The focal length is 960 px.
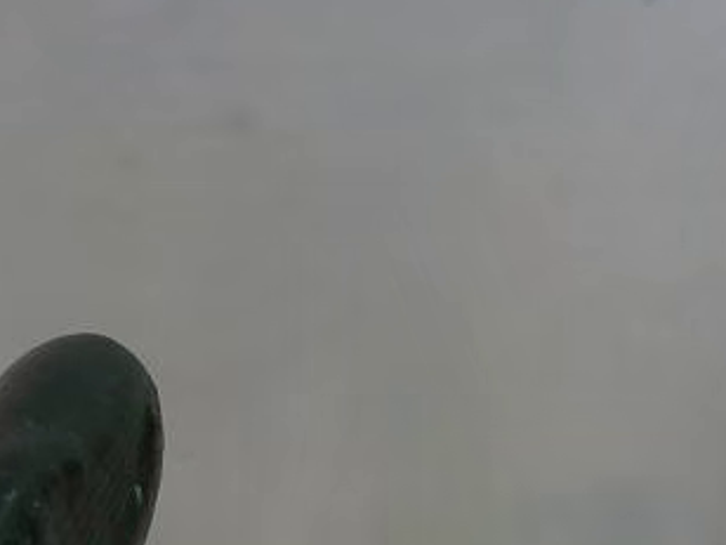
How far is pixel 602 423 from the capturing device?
0.846 meters

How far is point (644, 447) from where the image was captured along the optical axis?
2.846 ft

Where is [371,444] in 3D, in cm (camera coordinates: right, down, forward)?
(0.8, 14.7, 80.5)

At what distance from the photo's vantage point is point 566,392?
82.5 cm

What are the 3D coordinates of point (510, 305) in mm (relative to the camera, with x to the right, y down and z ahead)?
(122, 28, 781)

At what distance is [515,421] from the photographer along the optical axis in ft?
2.707

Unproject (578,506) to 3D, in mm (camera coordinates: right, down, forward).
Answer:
(206, 222, 884)

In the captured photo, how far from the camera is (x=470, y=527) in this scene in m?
0.867

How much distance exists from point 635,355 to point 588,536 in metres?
0.203

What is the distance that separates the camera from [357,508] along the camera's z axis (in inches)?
32.71

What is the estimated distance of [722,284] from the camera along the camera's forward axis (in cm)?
81.2

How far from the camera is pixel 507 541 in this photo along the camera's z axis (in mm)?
887

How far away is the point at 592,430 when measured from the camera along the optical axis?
0.847m
